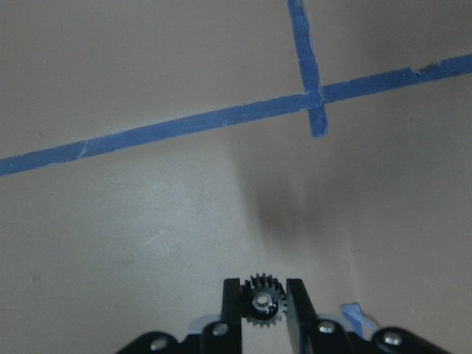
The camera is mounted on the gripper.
Measure the gap from the fingertips to the bearing gear. Report lengths in meters. Answer in JSON.
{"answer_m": 0.009}
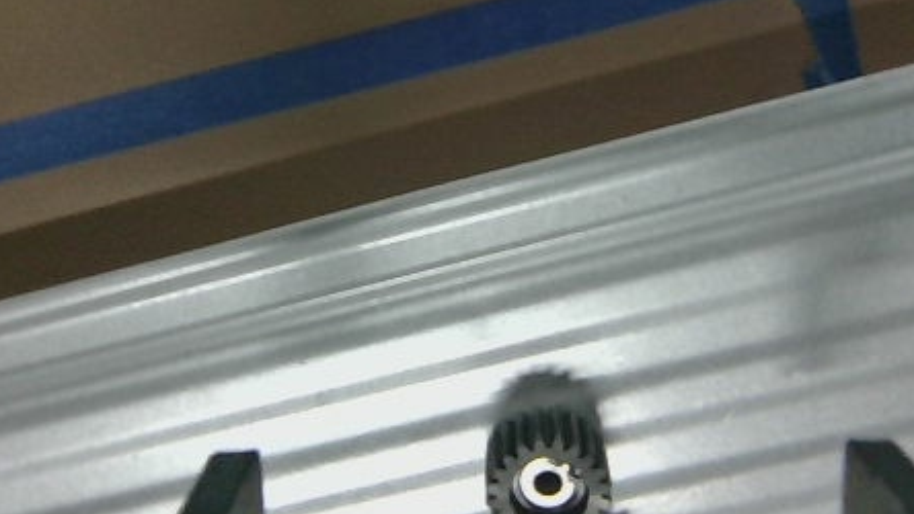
Measure the gap from the fingertips to the ribbed metal tray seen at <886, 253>. Report lengths in meters. Answer in JSON.
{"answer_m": 0.069}
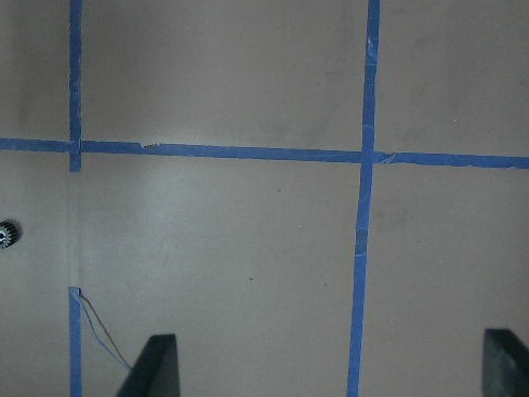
Measure the gap from the fingertips to the small black toothed bearing gear. Report lengths in meters. Answer in JSON.
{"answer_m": 0.371}
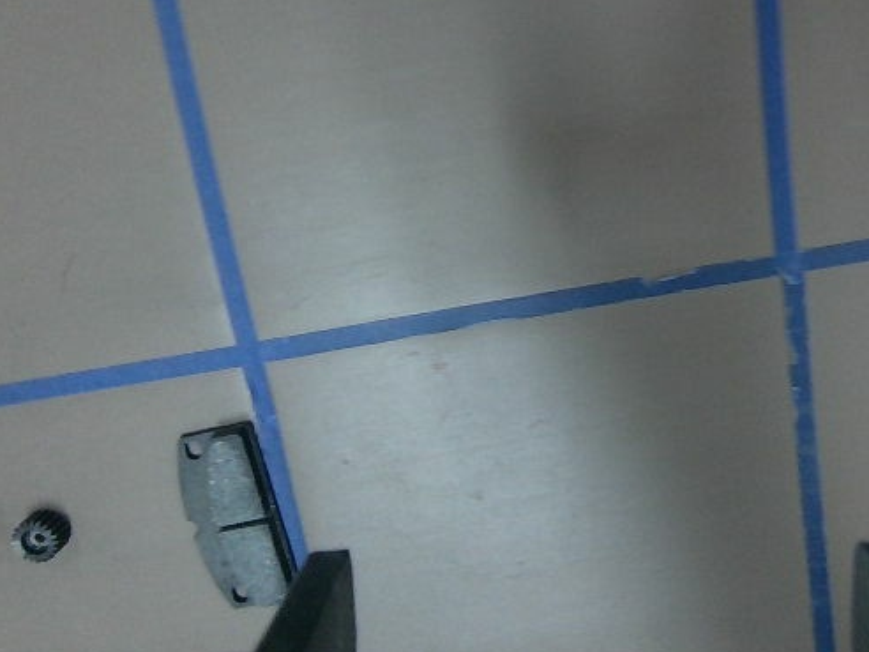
Measure the gap from the fingertips to the small black toothed bearing gear seen at <41, 536>. Report lengths in meters. Answer in JSON.
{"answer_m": 0.343}
